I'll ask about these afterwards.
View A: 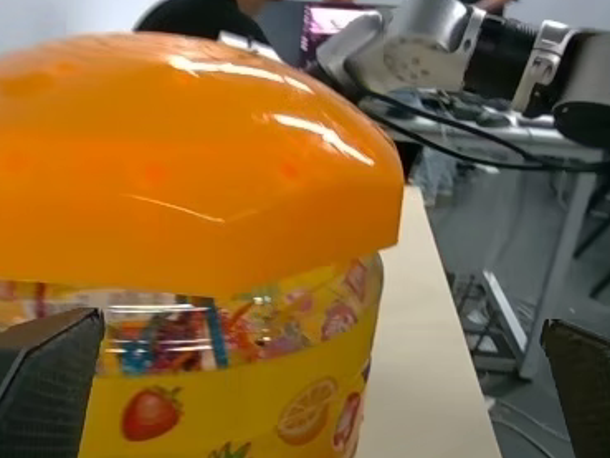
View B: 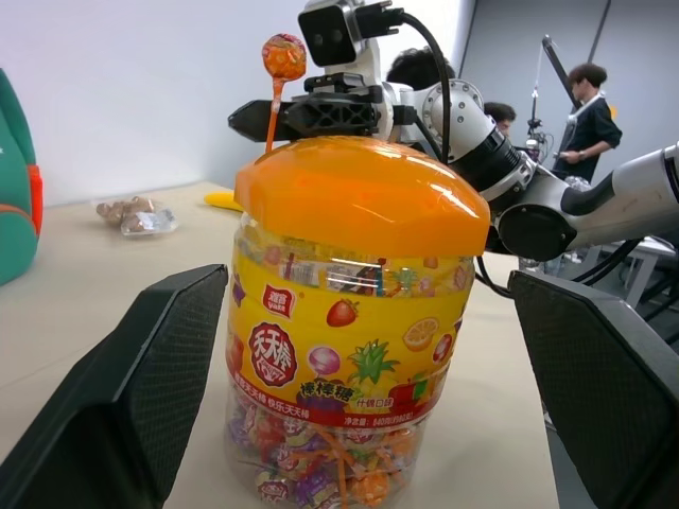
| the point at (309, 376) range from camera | 0.18 metres. |
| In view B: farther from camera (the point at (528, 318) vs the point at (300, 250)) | The point at (300, 250). |
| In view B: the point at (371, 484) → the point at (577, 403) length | 0.18 metres. |
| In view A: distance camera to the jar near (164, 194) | 0.12 metres. |
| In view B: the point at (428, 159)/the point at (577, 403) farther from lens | The point at (428, 159). |
